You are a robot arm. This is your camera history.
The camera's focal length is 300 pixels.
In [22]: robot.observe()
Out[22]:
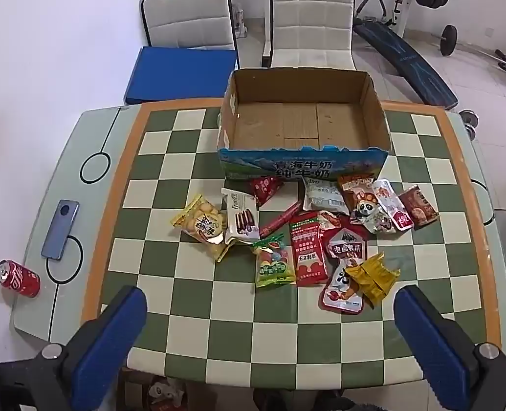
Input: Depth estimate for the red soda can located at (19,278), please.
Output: Close to 19.0 in.
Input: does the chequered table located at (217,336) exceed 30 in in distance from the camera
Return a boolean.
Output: False
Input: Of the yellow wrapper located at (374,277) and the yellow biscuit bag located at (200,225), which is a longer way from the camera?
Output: Probably the yellow biscuit bag.
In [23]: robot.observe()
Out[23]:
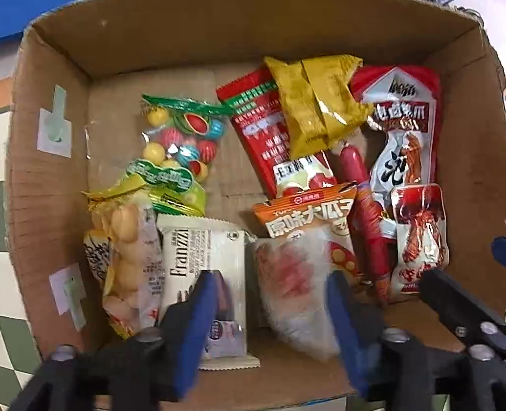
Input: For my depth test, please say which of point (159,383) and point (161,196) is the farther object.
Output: Point (161,196), by depth.
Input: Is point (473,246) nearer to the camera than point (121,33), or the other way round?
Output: I'd say point (121,33).
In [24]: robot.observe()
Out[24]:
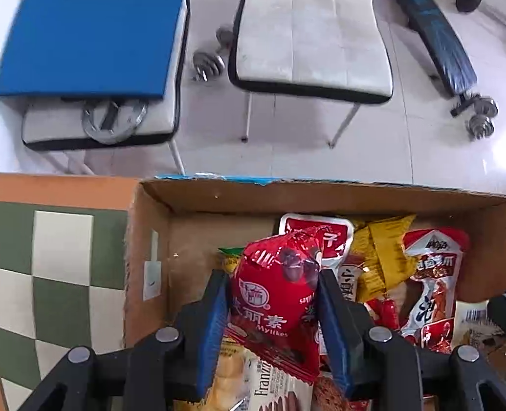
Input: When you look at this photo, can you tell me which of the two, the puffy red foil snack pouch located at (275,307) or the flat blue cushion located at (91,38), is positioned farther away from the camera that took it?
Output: The flat blue cushion is further.
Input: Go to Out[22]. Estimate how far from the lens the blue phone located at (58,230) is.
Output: The depth is 24.2 in.
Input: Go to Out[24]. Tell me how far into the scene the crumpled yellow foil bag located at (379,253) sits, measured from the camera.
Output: Maybe 9.8 in.
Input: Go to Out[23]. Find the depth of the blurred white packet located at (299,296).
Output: 7.6 in, roughly.
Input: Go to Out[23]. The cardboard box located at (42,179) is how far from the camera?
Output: That's 6.4 in.
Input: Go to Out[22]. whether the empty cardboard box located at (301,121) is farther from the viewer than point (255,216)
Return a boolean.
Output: True
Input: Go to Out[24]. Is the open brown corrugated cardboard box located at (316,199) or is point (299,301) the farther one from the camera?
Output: the open brown corrugated cardboard box located at (316,199)
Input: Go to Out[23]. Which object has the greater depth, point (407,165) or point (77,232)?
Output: Looks like point (407,165).
